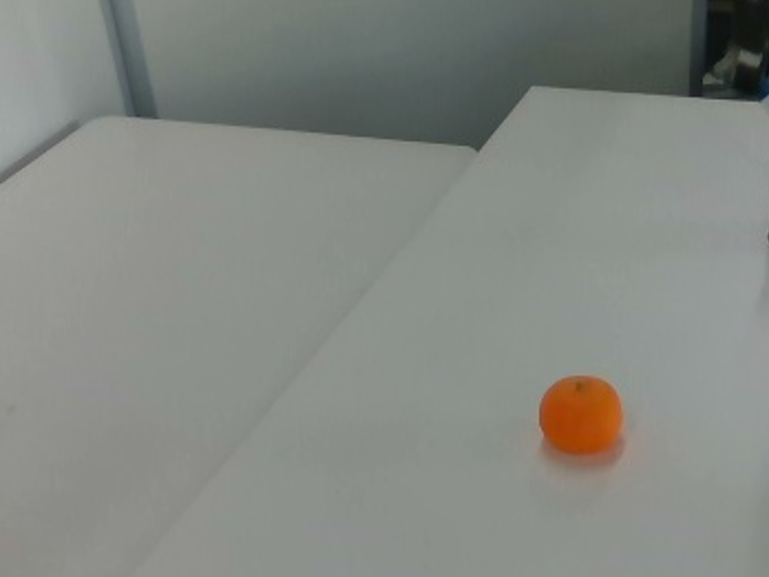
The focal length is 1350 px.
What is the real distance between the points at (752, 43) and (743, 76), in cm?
4.1
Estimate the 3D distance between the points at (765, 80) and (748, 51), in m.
0.044
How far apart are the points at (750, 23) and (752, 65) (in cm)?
5.5
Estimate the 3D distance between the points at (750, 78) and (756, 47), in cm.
3.9
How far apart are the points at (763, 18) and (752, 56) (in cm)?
6.1
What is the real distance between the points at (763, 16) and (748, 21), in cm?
1.8
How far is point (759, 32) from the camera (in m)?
1.050
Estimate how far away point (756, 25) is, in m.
1.045
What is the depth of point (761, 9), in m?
1.027
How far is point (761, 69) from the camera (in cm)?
110.3
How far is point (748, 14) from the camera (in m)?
1.040
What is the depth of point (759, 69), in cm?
110.4
